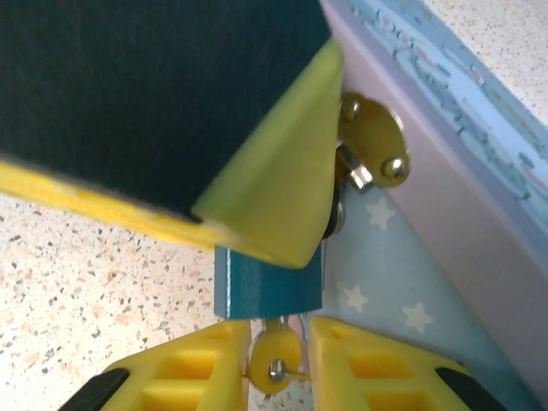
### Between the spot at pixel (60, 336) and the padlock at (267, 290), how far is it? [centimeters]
About 12.0 cm apart.

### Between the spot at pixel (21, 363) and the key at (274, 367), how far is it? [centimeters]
About 11.9 cm apart.

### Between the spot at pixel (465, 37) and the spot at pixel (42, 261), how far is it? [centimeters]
About 34.7 cm apart.

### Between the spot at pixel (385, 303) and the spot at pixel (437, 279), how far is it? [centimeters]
About 1.3 cm apart.

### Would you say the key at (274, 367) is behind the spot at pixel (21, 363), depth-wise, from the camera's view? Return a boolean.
false

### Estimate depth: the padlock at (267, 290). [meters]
The padlock at (267, 290) sits about 0.066 m away.

